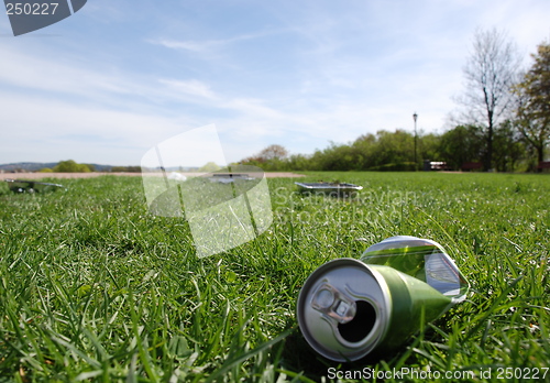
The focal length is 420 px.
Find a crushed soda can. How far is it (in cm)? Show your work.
Location: (378, 297)
Endpoints: (301, 330), (455, 266)
Apparent span = √((455 - 301)² + (330 - 266)²) = 167 px
True span ≈ 9.3 cm
Depth = focal length × true span / apparent span = 420 × 9.3 / 167 = 23.4 cm
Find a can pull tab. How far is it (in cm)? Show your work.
Location: (333, 304)
Endpoints: (315, 292), (354, 316)
Apparent span = √((354 - 315)² + (316 - 292)²) = 46 px
True span ≈ 2.5 cm
Depth = focal length × true span / apparent span = 420 × 2.5 / 46 = 22.8 cm
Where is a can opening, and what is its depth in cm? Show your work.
Location: (359, 323)
Endpoints: (347, 340), (372, 305)
Apparent span = √((372 - 347)² + (340 - 305)²) = 43 px
True span ≈ 2.5 cm
Depth = focal length × true span / apparent span = 420 × 2.5 / 43 = 24.4 cm
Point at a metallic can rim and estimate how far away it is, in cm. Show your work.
Location: (377, 306)
Endpoints: (341, 258), (353, 360)
Apparent span = √((353 - 341)² + (360 - 258)²) = 103 px
True span ≈ 5.4 cm
Depth = focal length × true span / apparent span = 420 × 5.4 / 103 = 22.0 cm
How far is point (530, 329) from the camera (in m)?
0.277
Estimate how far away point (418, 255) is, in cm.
28.8
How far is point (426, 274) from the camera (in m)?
0.278
